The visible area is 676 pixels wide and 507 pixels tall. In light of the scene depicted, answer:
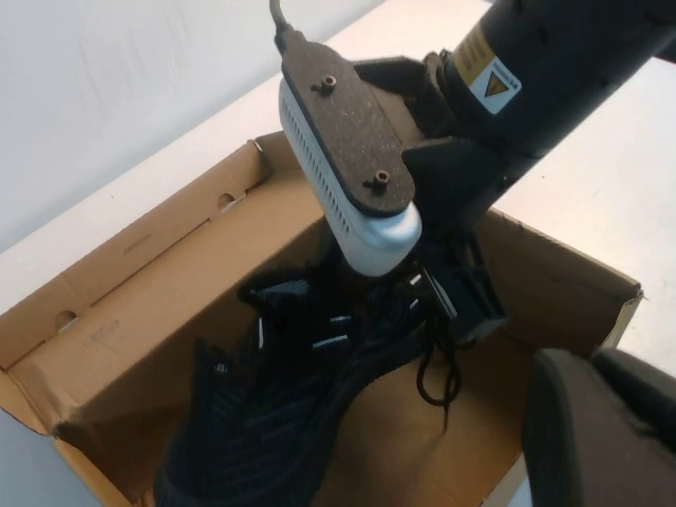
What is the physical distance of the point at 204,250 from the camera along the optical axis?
55.9cm

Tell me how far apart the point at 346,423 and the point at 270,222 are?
17.4cm

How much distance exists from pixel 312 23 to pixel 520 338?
539mm

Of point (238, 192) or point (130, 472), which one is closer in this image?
point (130, 472)

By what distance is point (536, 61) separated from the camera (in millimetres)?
223

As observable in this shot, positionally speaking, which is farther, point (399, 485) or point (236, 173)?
point (236, 173)

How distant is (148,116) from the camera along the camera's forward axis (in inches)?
28.66

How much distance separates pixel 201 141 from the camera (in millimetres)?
768

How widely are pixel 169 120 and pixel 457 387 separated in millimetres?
468

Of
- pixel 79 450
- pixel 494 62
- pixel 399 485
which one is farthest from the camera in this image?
pixel 399 485

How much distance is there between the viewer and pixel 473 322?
0.904 feet

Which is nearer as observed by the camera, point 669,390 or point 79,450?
point 669,390

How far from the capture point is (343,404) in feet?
1.119

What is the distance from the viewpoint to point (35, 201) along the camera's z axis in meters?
0.676

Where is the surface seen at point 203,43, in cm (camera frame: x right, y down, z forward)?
(-14.8, -25.4, 73.2)

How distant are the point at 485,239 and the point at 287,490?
0.834 ft

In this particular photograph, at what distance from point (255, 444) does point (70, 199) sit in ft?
1.604

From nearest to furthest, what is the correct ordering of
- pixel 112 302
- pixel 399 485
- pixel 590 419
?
pixel 590 419, pixel 399 485, pixel 112 302

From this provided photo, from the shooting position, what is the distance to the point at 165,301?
48.9 centimetres

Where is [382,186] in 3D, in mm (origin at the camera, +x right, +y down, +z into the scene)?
(16, -26, 206)

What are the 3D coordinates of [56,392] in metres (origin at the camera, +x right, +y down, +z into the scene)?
(-0.181, 0.081, 0.420)

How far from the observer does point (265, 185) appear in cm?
65.7

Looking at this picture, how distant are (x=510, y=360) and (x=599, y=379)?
44.0 cm
